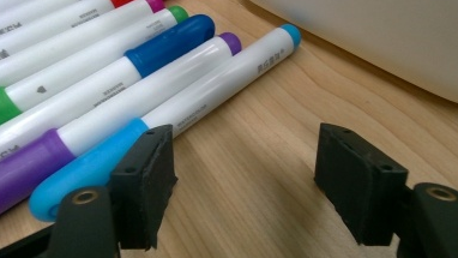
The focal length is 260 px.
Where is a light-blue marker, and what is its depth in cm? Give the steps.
Position in the image: (210, 84)
Edge pixels: (30, 206), (293, 26)
Apparent size = √((293 − 30)² + (206 − 26)²) = 319 px
Physical size ≈ 13.2 cm
Depth = focal length × physical size ÷ apparent size = 260 × 13.2 ÷ 319 = 10.8 cm
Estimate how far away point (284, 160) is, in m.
0.11
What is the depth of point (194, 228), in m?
0.10
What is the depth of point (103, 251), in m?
0.04
